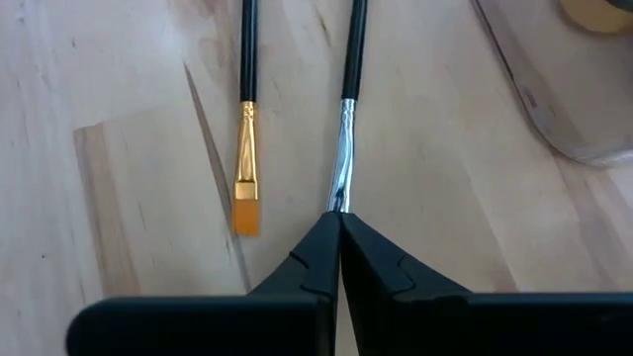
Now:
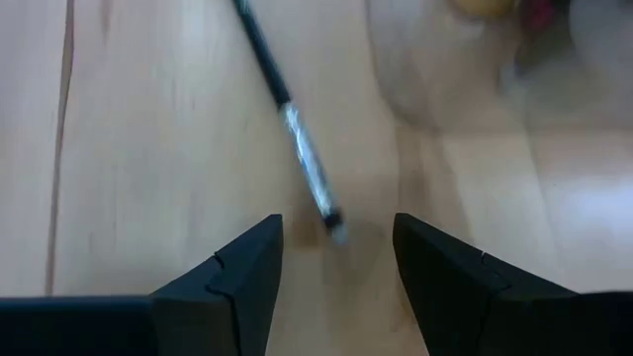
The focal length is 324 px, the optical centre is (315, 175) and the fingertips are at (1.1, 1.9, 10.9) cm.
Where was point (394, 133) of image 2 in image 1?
[559, 175]
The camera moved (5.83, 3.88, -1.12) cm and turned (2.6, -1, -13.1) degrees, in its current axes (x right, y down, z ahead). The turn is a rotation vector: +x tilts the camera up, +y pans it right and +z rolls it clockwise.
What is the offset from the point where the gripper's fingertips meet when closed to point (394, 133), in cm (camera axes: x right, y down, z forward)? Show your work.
In image 1: (559, 175)
Lens distortion: small
Corrected for the turn = (559, 175) rotated by (-2.6, 1, 13.1) degrees = (561, 247)
Disparity in x = 561 − 394 = 167 px
Pixels from centre = 561 − 315 = 246 px
Depth = (focal length × move right − pixels from centre × move ahead) ÷ disparity = (324 × 5.83 − 246 × (-1.12)) ÷ 167 = (1888.92 − (-275.52)) ÷ 167 = 2164.44 ÷ 167 = 13.0 cm
Right of the camera = (x − centre x) × depth ÷ focal length = (394 − 315) × 13.0 ÷ 324 = 3.2 cm
Down from the camera = (y − centre y) × depth ÷ focal length = (133 − 175) × 13.0 ÷ 324 = -1.7 cm
From the fingertips = (right, down, depth) − fingertips = (3.2, -1.7, 13.0) − (1.1, 1.9, 10.9) = (2.1, -3.6, 2.1) cm
Would the fingertips close on that exact spot? no
